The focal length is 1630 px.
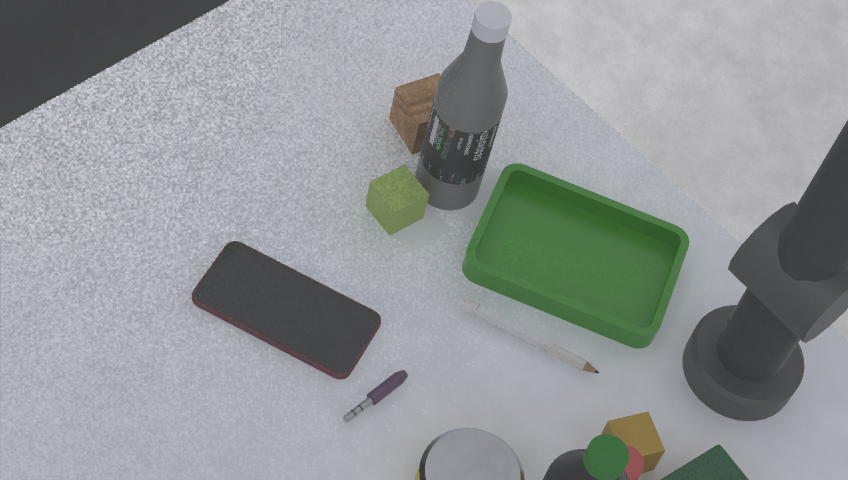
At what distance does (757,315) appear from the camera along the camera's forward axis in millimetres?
1315

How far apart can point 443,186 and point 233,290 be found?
210 mm

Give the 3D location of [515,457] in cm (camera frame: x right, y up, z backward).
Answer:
(7.3, -17.4, -130.8)

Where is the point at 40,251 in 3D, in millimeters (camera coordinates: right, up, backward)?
(-326, -10, -1388)

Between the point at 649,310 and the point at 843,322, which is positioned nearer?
the point at 649,310

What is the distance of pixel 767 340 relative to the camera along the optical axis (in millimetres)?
1327

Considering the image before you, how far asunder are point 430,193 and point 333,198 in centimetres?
8.7

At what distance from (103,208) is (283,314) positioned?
0.619 ft

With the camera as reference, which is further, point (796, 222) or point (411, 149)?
point (411, 149)

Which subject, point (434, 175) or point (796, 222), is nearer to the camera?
point (796, 222)

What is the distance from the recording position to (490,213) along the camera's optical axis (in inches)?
57.22

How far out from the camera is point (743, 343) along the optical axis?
4.420 ft

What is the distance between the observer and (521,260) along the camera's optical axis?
1454 millimetres

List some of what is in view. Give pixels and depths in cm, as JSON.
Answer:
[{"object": "plug", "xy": [378, 393], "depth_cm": 134.8}, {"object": "tray", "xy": [576, 255], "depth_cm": 146.6}]

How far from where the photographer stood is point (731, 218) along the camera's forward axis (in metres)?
2.65

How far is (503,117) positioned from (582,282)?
193 millimetres

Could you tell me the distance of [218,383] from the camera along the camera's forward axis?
1.34m

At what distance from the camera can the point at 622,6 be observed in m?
2.88
